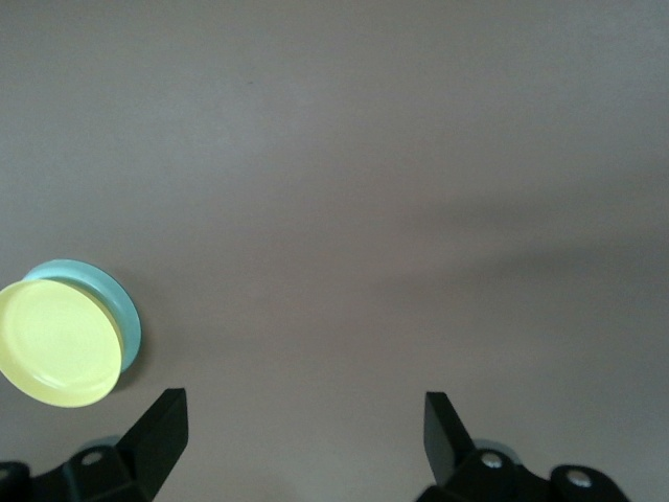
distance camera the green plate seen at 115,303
Its depth is about 528 millimeters.
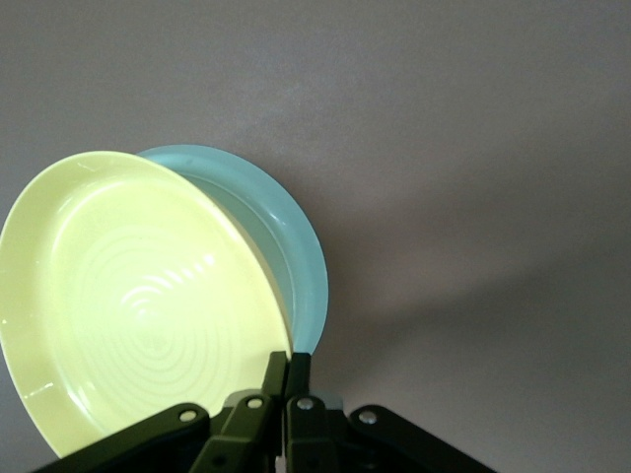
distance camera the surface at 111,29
Its depth is about 238 millimeters.
